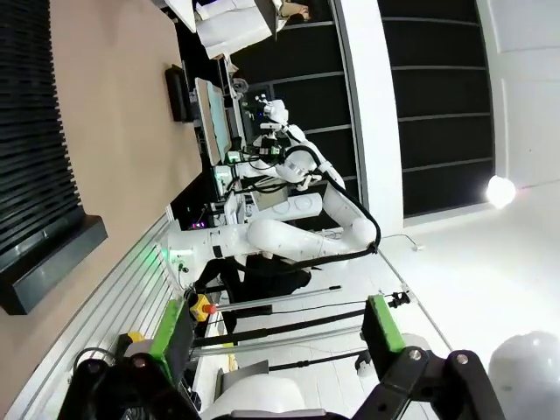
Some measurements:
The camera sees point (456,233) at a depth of 4.98 m.
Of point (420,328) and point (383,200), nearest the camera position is point (420,328).
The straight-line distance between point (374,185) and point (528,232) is 2.97 m.
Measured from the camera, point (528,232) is 4.30 m away.
